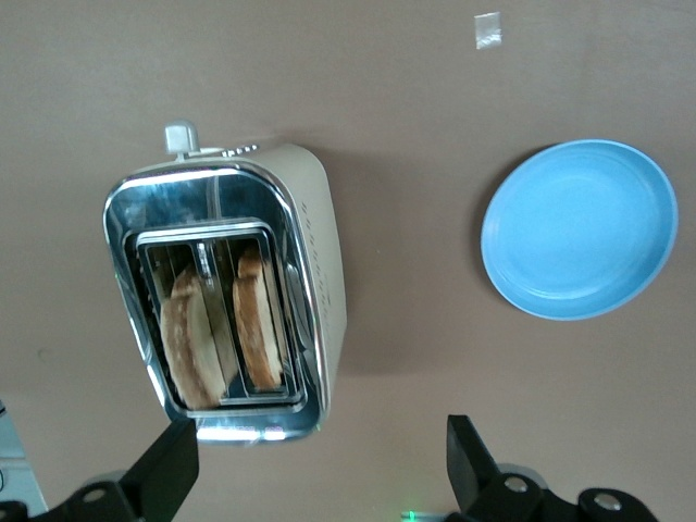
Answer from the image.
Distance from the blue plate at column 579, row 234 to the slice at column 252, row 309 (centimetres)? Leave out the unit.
36.2
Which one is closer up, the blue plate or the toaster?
toaster
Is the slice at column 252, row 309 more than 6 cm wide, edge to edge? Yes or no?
No.
